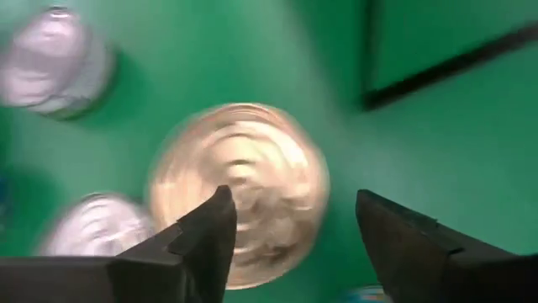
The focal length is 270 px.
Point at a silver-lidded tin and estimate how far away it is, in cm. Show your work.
Location: (56, 62)
Edges: (15, 106), (92, 32)
Apparent span = √((92 - 15)² + (106 - 32)²) = 107 px
True span ≈ 8.0 cm
Depth = focal length · true span / apparent span = 270 · 8.0 / 107 = 20.2 cm
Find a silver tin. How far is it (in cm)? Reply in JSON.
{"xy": [105, 225], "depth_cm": 15.4}
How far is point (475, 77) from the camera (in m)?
0.151
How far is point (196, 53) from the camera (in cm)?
20.7
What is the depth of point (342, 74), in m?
0.172
